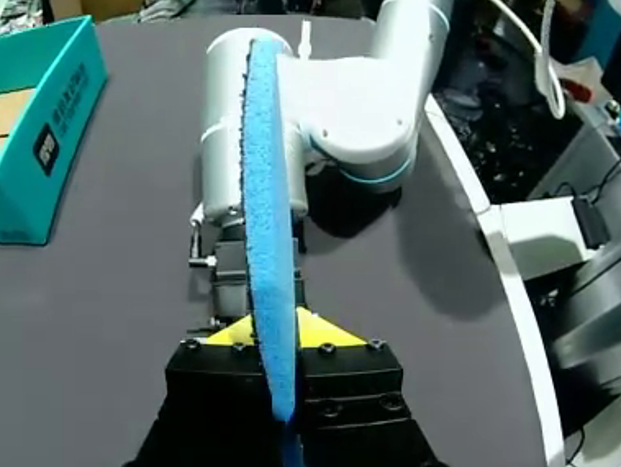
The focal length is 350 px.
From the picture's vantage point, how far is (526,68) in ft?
7.669

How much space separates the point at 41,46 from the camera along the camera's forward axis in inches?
16.76

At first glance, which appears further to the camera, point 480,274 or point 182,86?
point 182,86

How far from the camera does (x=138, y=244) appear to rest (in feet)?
1.293

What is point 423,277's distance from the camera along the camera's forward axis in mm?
427

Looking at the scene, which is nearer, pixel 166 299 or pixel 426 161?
pixel 166 299

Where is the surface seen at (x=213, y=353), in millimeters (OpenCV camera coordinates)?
(-27, 36, 95)

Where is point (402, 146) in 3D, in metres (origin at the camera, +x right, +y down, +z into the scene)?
(0.082, -0.075, 0.294)

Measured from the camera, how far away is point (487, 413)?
341 millimetres

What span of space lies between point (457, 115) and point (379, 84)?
69.25 inches

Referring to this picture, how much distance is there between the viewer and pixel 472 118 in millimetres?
1765

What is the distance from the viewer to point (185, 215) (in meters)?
0.426

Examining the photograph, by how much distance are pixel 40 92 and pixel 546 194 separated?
1.412 metres

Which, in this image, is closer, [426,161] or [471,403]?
[471,403]

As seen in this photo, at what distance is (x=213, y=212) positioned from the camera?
283 mm

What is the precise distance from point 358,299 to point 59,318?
0.358 metres

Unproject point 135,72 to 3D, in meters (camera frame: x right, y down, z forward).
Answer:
(-0.341, -0.301, 0.557)

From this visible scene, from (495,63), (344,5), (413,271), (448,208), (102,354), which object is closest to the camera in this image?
(102,354)

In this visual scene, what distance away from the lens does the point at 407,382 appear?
0.357 meters

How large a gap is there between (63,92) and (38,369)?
1.244 ft

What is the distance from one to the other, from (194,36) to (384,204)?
1.810ft

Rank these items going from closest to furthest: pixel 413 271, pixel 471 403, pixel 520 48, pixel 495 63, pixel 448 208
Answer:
pixel 471 403 < pixel 413 271 < pixel 448 208 < pixel 495 63 < pixel 520 48

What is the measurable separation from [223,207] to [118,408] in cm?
25.1
